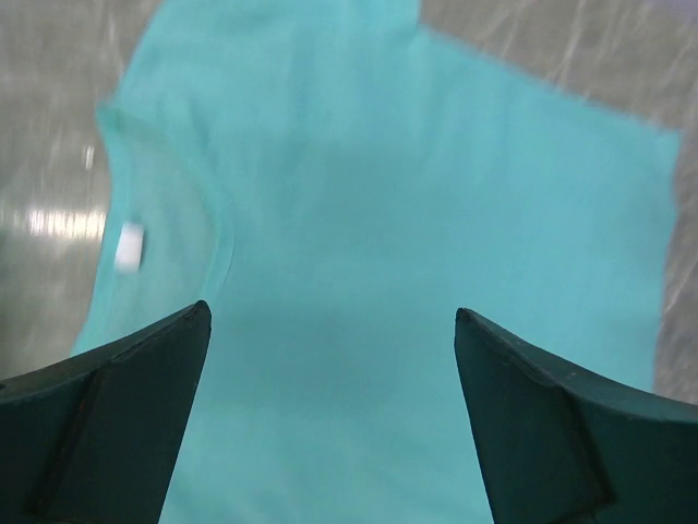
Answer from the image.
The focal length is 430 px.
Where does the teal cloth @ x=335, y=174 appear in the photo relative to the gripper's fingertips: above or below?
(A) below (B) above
B
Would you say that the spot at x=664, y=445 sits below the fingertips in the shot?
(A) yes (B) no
A
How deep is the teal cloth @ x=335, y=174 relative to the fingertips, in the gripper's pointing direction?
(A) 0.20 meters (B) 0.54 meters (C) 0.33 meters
A
